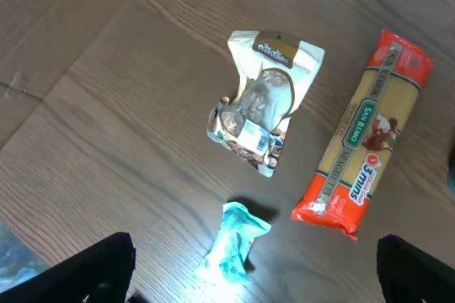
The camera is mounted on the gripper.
Q1. Side offset from my fingertips to the red spaghetti packet at 332,206? (in mm) Number only. Count left as positive.
A1. -109

Q2. vertical gripper-frame offset to the teal packet at 220,268? (in mm) Number only. Count down as positive.
A2. 237

Q3. Tool tip moves 440 millimetres along its heading. Still short of the red spaghetti packet at 332,206 afterwards?
A3. no

Q4. How far do I need to slide sideways to line up with the teal packet at 220,268? (in mm) Number only. Positive means left.
A4. 47

Q5. From the tips of the fingers, how far forward along the approach axis is the teal packet at 220,268? (in mm) Number only.
A5. 195

